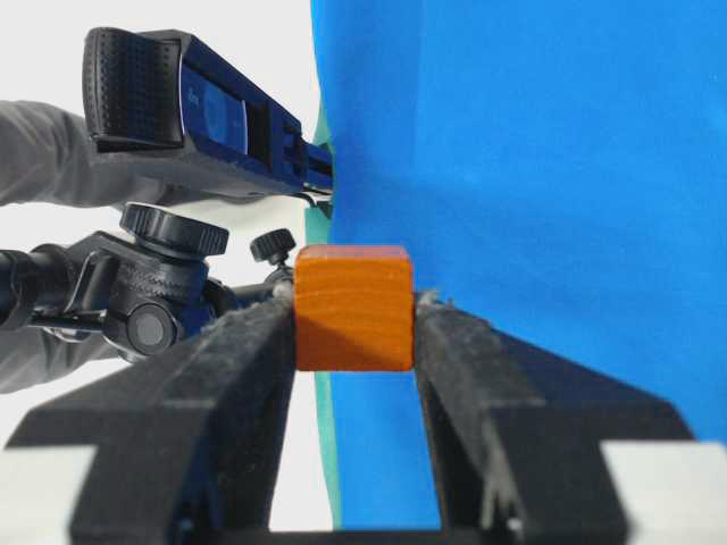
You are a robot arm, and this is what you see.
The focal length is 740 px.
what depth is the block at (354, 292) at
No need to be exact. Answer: It's roughly 15cm from the lens.
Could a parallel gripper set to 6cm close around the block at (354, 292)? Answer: yes
